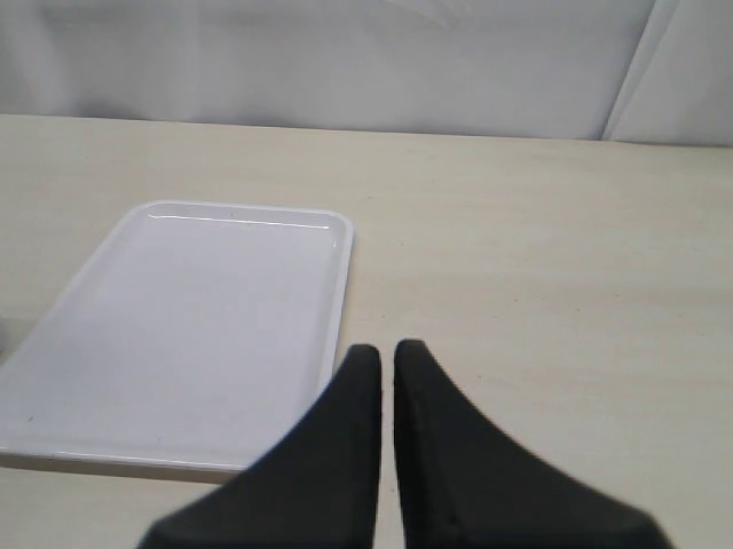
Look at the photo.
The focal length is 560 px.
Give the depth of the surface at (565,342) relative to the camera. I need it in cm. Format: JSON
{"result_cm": 42.4}
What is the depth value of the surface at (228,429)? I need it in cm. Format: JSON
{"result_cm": 34.6}
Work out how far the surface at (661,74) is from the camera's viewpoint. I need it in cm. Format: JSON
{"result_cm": 63.2}
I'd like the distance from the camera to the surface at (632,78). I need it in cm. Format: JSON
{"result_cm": 63.9}
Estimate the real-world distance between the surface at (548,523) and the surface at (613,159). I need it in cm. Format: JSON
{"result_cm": 69.8}
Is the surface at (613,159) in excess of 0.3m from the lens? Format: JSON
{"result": true}
